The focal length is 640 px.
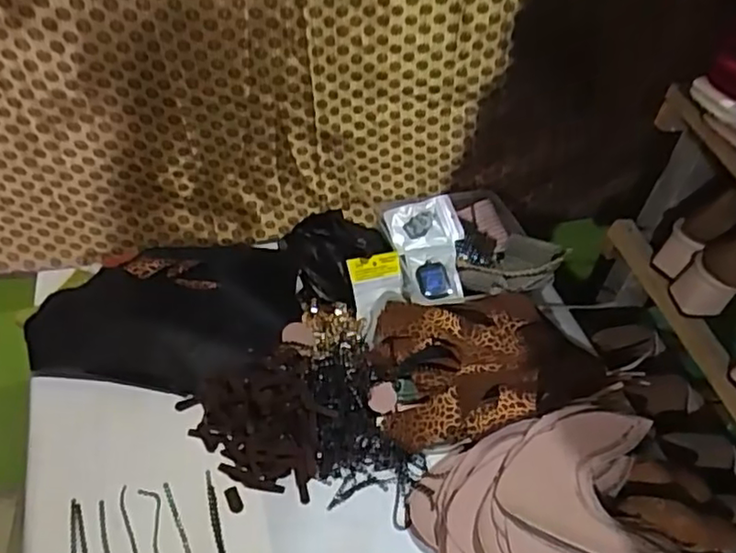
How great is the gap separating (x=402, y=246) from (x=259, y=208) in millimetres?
248

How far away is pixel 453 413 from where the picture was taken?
27.59 inches

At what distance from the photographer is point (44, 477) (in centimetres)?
65.3

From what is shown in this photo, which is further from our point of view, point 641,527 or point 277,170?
point 277,170

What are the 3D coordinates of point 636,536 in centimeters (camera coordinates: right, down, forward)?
(26.6, 25.8, 63.3)

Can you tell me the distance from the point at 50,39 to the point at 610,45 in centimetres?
73.4

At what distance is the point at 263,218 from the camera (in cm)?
99.7

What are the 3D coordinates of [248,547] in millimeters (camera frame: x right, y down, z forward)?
(-120, 270, 637)

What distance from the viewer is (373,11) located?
2.593 feet

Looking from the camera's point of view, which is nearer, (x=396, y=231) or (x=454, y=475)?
(x=454, y=475)

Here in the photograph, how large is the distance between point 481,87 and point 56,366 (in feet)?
2.161

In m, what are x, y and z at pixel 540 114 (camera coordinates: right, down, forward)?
(0.261, -0.244, 0.962)

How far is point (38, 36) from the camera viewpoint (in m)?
0.739

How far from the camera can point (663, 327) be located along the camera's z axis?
3.632ft

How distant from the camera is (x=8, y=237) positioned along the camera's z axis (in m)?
0.935

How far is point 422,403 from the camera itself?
28.29 inches

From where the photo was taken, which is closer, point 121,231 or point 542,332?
point 542,332

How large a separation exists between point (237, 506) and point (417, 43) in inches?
23.84

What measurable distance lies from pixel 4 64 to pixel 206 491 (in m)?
0.548

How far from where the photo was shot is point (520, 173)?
105.5 centimetres

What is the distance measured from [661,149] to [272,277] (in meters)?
0.692

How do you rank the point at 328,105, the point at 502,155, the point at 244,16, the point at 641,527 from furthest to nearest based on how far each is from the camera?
1. the point at 502,155
2. the point at 328,105
3. the point at 244,16
4. the point at 641,527

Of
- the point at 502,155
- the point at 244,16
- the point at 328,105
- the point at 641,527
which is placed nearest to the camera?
the point at 641,527
